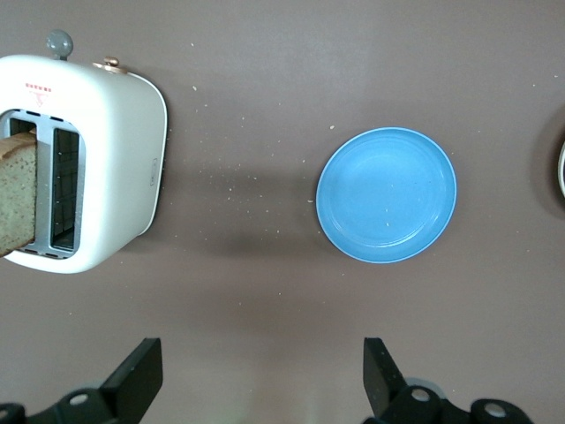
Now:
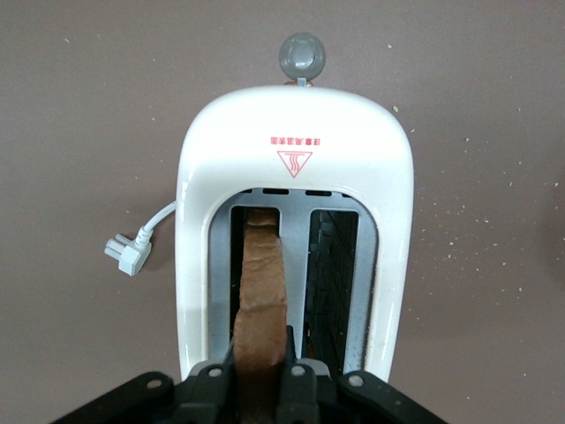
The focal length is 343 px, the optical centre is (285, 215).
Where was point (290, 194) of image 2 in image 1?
[41, 116]
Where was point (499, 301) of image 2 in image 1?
[263, 237]
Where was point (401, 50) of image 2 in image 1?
[200, 49]
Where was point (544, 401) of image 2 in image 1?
[293, 315]
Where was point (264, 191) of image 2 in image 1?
[26, 112]
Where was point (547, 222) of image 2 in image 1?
[298, 186]
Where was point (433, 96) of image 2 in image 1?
[221, 84]
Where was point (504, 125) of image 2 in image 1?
[269, 113]
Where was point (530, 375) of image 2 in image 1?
[284, 295]
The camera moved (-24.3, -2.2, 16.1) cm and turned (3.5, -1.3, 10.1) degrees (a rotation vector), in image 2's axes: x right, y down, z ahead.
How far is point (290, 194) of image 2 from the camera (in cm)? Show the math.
Same point in image 1: (41, 116)
Lens distortion: small
Corrected for the turn = (41, 116) rotated by (-3.5, 1.3, -10.1) degrees = (44, 182)
Parallax in x = 44 − 290 = -246 px
Pixels from centre = 44 − 285 = -241 px
Depth = (focal length × move right − pixels from centre × move ahead) / parallax = (343 × (-24.3) − (-241) × 16.1) / (-246) = (-8334.9 − (-3880.1)) / (-246) = -4454.8 / (-246) = 18.1 cm
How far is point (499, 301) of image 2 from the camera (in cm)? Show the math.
Same point in image 1: (263, 237)
Lens distortion: small
Corrected for the turn = (263, 237) rotated by (-3.5, 1.3, -10.1) degrees = (277, 261)
Parallax in x = 277 − 499 = -222 px
Pixels from centre = 277 − 285 = -8 px
Depth = (focal length × move right − pixels from centre × move ahead) / parallax = (343 × (-24.3) − (-8) × 16.1) / (-222) = (-8334.9 − (-128.8)) / (-222) = -8206.1 / (-222) = 37.0 cm
